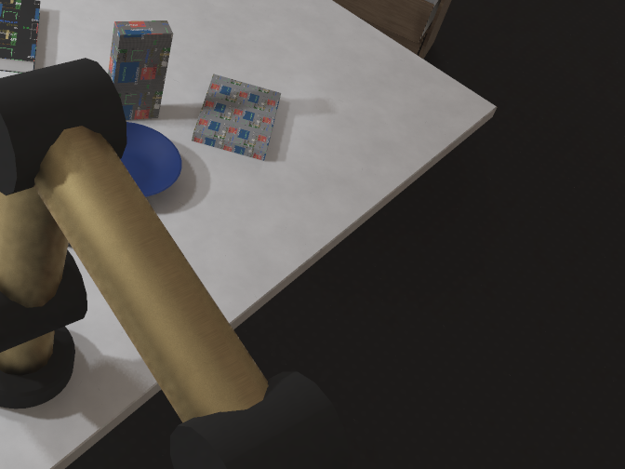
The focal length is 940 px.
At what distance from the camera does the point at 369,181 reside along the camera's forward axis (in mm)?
1641

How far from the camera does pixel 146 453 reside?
2.092 m

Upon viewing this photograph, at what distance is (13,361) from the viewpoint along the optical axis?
3.744 ft

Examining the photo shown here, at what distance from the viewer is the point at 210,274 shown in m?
1.404

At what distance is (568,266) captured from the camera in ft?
9.486

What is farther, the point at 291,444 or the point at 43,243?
the point at 43,243

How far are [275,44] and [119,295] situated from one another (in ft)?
3.684

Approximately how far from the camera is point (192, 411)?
0.796 meters

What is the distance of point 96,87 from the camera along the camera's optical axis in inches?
34.55

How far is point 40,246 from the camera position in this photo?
980mm

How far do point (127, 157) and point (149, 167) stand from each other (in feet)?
0.131

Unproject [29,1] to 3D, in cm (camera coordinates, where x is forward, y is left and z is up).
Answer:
(170.1, 51.9, 42.8)

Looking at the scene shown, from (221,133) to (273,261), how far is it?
0.893 ft

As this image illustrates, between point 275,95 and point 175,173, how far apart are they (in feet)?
0.996

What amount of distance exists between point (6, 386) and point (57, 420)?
78 millimetres

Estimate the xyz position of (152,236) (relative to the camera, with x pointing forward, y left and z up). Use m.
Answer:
(0.835, 0.143, -0.002)

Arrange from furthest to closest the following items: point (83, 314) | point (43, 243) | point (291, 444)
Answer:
point (83, 314), point (43, 243), point (291, 444)

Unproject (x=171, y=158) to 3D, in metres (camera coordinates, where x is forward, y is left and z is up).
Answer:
(1.520, 0.230, 0.124)

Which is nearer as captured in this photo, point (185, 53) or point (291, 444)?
point (291, 444)

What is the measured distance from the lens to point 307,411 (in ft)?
2.608

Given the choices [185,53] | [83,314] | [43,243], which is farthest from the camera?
[185,53]

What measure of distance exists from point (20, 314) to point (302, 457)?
17.31 inches
